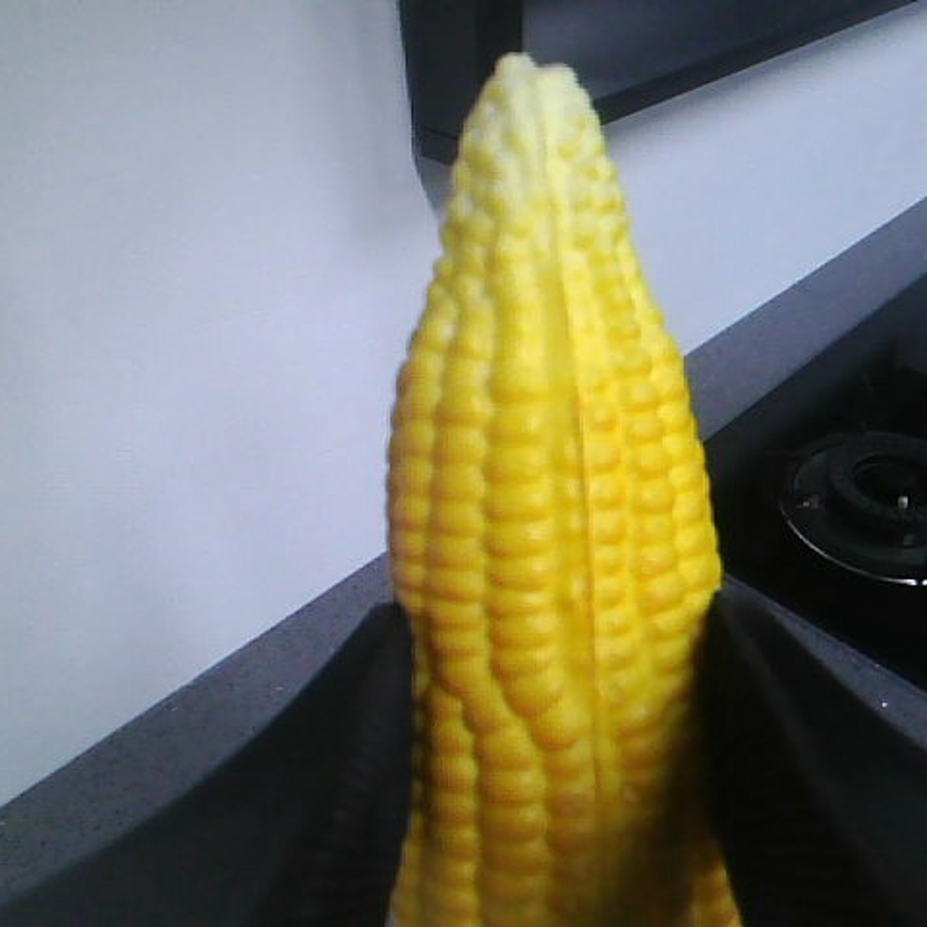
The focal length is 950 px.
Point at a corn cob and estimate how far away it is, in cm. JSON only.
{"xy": [551, 485], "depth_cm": 10.2}
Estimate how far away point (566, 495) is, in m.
0.102
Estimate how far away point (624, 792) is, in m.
0.106
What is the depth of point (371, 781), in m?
0.088
